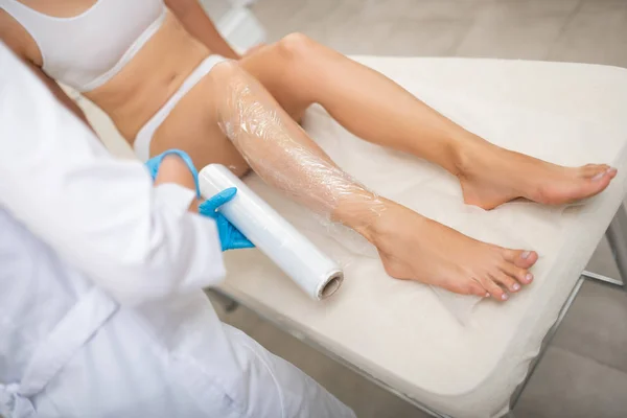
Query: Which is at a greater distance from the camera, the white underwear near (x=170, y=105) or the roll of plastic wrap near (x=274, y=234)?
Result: the white underwear
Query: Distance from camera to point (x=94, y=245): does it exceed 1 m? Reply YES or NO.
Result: NO
